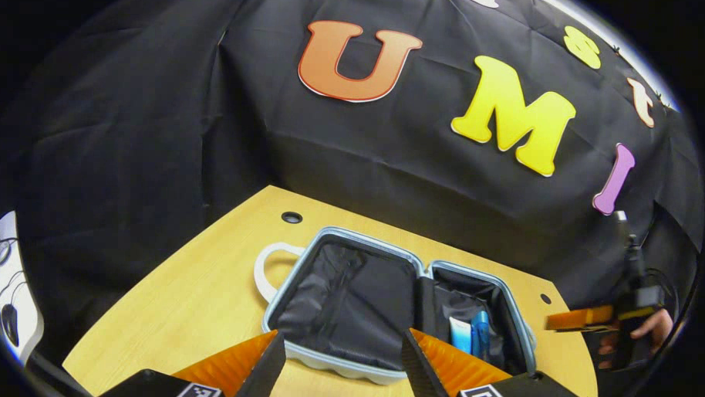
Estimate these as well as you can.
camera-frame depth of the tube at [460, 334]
Roughly 0.351 metres.
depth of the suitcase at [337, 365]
Roughly 0.224 metres.
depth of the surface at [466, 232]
Roughly 0.660 metres.
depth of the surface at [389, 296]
Roughly 0.372 metres.
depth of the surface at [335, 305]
Roughly 0.323 metres.
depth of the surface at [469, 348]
Roughly 0.318 metres.
